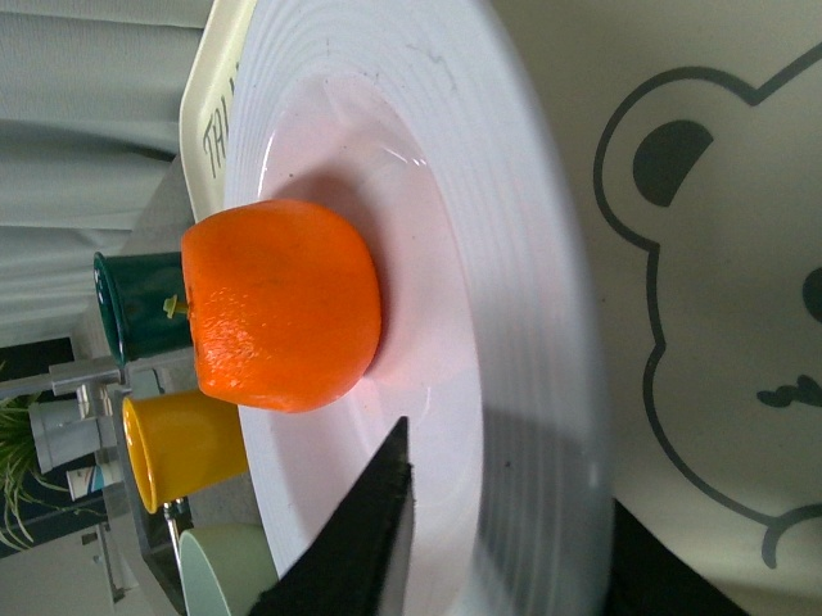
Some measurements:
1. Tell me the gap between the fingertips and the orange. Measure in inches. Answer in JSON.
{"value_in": 3.0}
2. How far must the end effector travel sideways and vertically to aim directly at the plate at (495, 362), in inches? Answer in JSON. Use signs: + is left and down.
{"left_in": -0.2, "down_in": -1.0}
